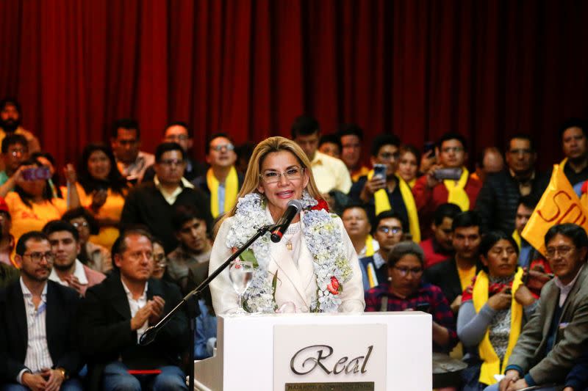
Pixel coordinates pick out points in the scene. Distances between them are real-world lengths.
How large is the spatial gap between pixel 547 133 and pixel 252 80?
3.13 meters

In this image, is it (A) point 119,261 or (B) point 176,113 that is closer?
(A) point 119,261

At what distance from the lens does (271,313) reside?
270 inches

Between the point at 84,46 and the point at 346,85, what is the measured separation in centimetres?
298

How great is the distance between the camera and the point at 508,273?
39.6ft

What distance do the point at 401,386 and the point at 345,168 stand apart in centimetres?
957

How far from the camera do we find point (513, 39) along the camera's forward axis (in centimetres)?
2011

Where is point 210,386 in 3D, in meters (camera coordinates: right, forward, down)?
(-0.29, 6.78, 0.67)

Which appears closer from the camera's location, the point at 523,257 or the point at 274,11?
the point at 523,257

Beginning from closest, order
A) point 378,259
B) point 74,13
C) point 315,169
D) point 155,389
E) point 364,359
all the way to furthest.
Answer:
point 364,359 < point 155,389 < point 378,259 < point 315,169 < point 74,13

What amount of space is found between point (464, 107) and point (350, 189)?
4655 millimetres

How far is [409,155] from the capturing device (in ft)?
53.7

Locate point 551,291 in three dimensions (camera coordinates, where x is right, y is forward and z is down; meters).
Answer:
(1.43, 10.73, 0.54)

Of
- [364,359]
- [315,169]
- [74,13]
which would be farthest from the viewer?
[74,13]

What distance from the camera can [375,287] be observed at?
12.2m

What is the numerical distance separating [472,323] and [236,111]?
8.42 meters

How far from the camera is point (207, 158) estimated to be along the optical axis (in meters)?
16.6

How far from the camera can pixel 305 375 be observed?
627 cm

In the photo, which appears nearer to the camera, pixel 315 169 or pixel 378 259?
pixel 378 259

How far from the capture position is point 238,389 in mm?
6223

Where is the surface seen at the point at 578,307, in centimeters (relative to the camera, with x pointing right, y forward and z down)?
(151, 1025, 59)

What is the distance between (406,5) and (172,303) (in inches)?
358

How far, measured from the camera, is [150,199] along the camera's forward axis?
14.6m
